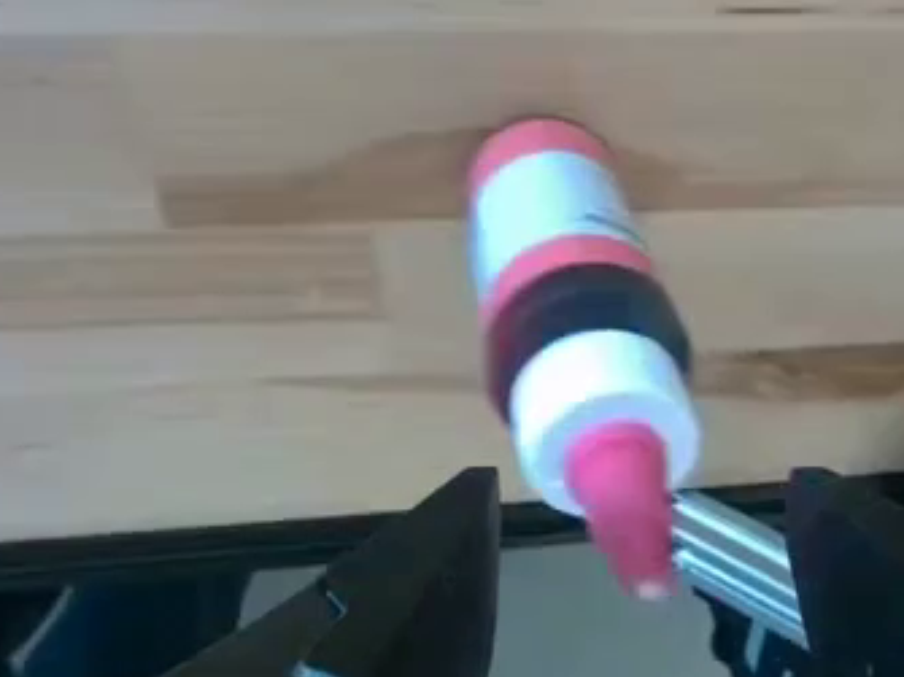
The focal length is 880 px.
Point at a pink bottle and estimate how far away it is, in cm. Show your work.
Pixel: (581, 295)
Opposite edges: (491, 375), (688, 344)
Size in pixels = sqrt((688 - 491)**2 + (375 - 344)**2) = 199 px
Actual size ~ 3.5 cm
Depth = focal length * actual size / size in pixels = 880 * 3.5 / 199 = 15.5 cm
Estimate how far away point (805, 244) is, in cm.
23.2
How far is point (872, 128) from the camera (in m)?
0.213
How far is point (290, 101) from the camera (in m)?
0.188
